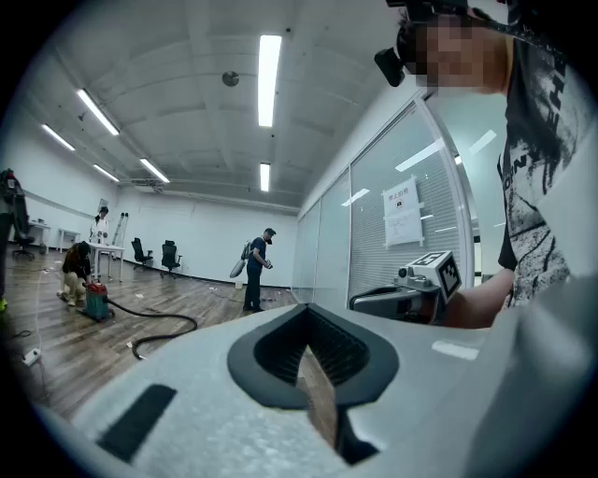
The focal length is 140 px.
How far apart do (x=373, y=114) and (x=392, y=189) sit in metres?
1.07

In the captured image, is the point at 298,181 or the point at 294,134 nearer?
the point at 294,134

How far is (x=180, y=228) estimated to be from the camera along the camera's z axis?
402.8cm

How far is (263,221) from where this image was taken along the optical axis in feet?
15.83

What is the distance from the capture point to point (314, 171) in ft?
11.69

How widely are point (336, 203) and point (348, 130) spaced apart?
3.974ft

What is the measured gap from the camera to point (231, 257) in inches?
172.25

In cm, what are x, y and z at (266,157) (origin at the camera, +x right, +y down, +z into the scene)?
(-97.2, -222.6, 346.1)

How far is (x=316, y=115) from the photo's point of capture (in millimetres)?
2150

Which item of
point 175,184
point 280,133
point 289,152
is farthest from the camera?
point 175,184

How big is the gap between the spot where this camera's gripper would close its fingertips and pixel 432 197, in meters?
1.07

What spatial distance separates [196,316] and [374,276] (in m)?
2.57

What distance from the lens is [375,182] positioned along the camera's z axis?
50.58 inches

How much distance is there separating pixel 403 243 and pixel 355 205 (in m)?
0.82

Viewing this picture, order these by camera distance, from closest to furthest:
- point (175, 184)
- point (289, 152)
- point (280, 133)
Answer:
point (280, 133) → point (289, 152) → point (175, 184)

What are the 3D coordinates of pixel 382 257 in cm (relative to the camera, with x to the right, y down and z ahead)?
(67.6, 15.1, 110.6)

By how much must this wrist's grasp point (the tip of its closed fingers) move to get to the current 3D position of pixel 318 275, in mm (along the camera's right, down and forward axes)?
(265, 594, 2349)

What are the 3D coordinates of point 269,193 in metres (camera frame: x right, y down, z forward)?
(-1.140, -1.577, 4.682)

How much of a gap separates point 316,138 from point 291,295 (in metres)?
4.17

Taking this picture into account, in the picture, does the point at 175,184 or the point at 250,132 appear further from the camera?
the point at 175,184

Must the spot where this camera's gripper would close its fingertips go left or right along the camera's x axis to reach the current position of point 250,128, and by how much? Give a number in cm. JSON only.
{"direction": "left", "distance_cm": 115.7}

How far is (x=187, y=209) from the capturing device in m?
4.17

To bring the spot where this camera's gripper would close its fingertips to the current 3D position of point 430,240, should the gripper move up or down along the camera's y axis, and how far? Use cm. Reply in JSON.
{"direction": "up", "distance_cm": 4.7}

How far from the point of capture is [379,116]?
1138 mm

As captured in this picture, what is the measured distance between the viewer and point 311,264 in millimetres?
2928

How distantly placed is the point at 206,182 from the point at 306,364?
16.566 ft

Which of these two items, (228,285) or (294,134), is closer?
(294,134)
